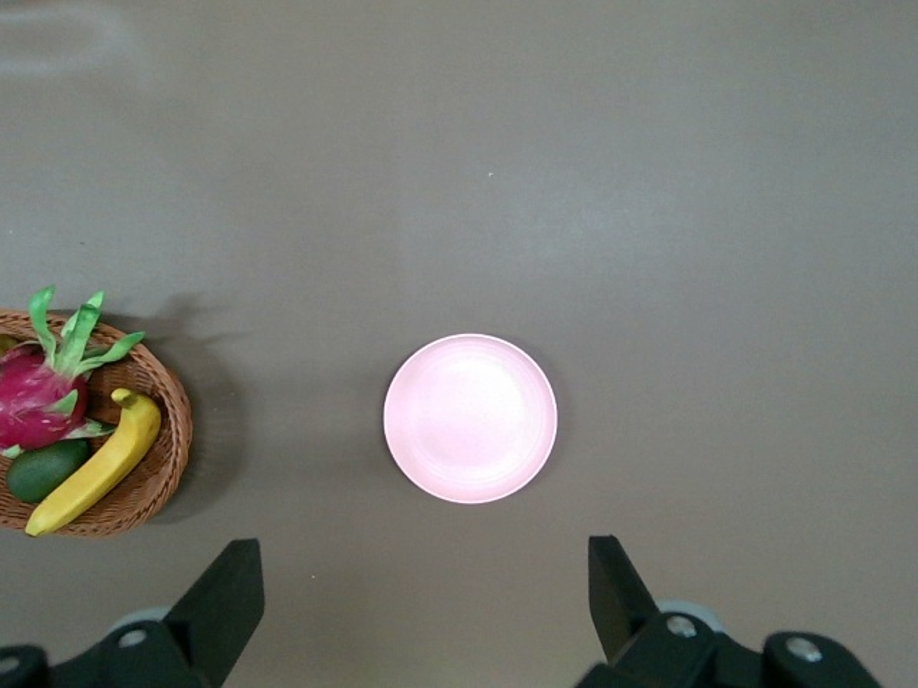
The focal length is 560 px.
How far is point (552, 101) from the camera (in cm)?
61.4
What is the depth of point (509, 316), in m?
0.639
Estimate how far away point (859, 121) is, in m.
0.606
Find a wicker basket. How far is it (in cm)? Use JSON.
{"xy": [151, 483], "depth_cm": 63.5}
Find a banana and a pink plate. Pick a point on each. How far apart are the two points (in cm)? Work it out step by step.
Banana: at (135, 433), depth ≈ 60.5 cm
Pink plate: at (469, 416), depth ≈ 64.3 cm
Difference across the image ≈ 36.8 cm
Depth difference = 64.3 - 60.5 = 3.8 cm
Distance = √(difference across the image² + depth difference²) = √(36.8² + 3.8²) = 37.0 cm
